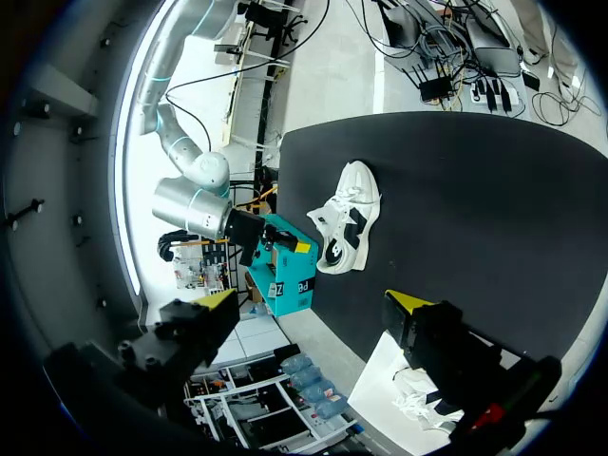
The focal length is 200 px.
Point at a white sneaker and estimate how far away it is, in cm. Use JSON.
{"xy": [345, 218], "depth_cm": 46.1}
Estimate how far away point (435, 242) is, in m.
0.338
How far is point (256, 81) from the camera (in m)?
2.779
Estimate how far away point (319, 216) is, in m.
0.429
